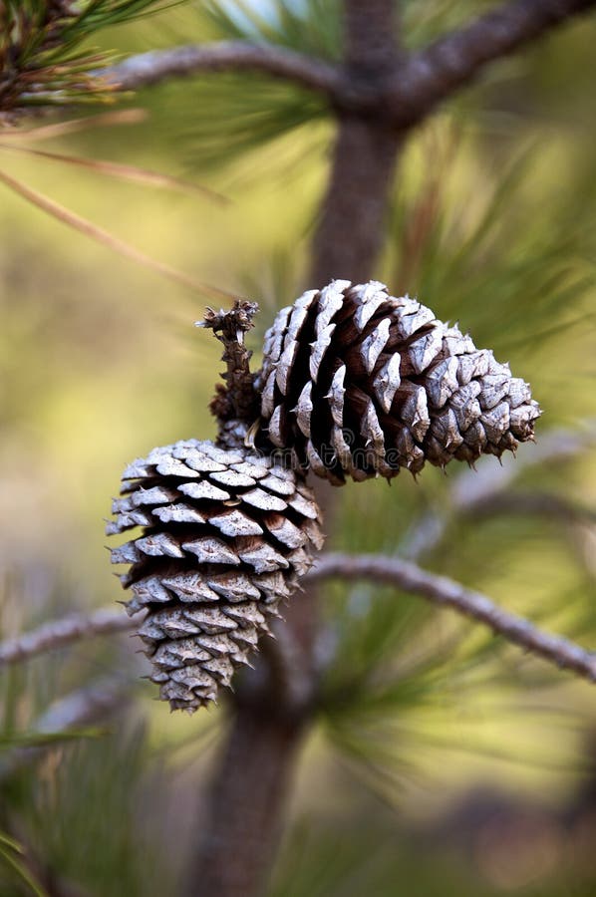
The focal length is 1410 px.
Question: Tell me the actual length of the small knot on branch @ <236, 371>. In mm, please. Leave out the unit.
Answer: 37

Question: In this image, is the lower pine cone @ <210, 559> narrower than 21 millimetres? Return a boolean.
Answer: False

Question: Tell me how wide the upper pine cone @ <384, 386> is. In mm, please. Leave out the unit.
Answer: 46

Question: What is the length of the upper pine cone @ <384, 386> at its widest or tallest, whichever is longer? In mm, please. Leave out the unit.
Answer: 68

